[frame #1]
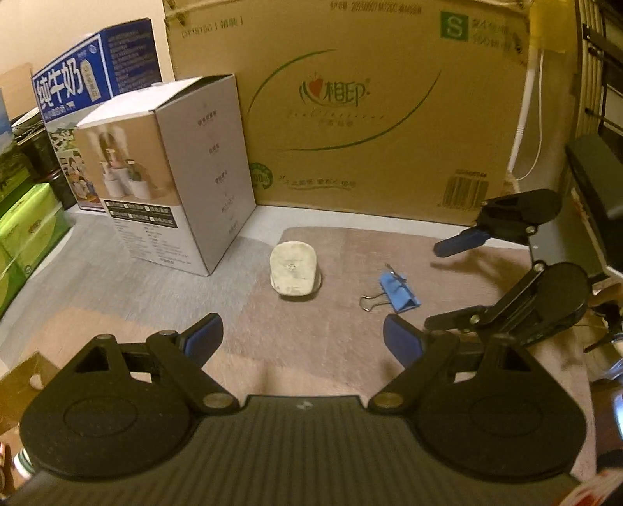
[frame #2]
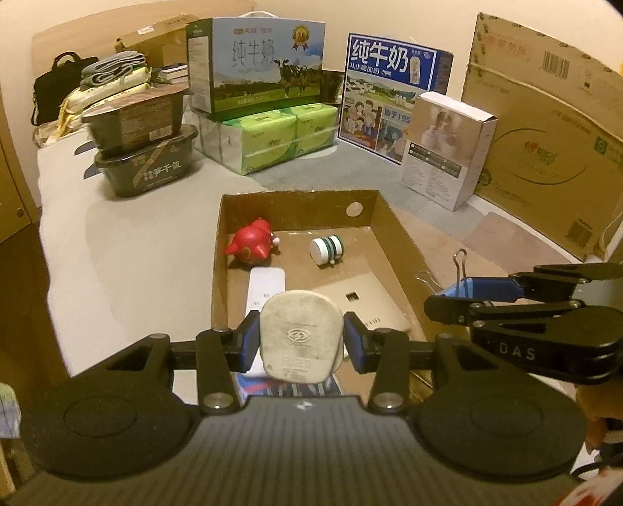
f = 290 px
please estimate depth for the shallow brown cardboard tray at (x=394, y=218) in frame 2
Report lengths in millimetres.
352 mm.
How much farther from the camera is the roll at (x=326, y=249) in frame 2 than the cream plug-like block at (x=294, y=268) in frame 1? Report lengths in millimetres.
80 mm.
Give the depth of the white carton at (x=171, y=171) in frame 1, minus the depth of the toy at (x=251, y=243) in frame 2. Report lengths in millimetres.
-108 mm.
